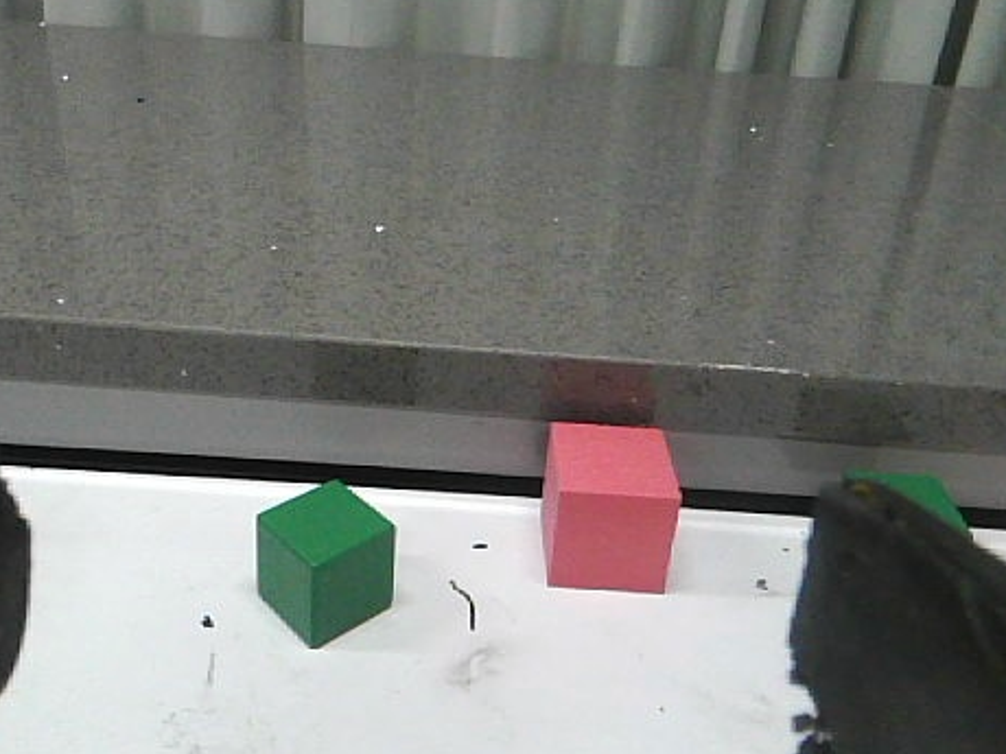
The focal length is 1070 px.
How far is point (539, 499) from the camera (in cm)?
60.7
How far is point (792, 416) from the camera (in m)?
0.576
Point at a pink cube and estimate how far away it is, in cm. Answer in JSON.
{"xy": [613, 497], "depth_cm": 51.8}
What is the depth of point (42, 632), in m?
0.499
